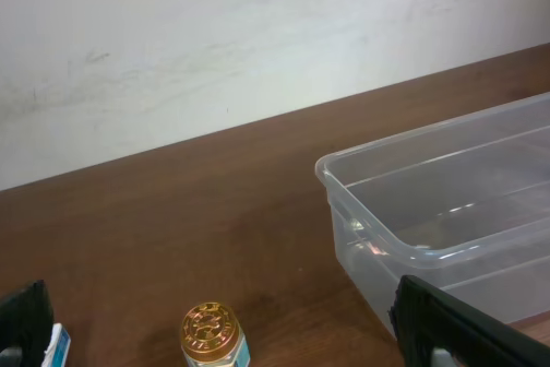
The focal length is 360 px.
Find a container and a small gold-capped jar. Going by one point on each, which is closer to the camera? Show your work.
Container: at (451, 192), depth ~ 33.8 cm
Small gold-capped jar: at (214, 341), depth ~ 21.8 cm
Depths: 21.8 < 33.8
Answer: small gold-capped jar
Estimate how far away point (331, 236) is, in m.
0.36
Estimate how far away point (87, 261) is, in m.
0.39
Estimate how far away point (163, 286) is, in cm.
33.8
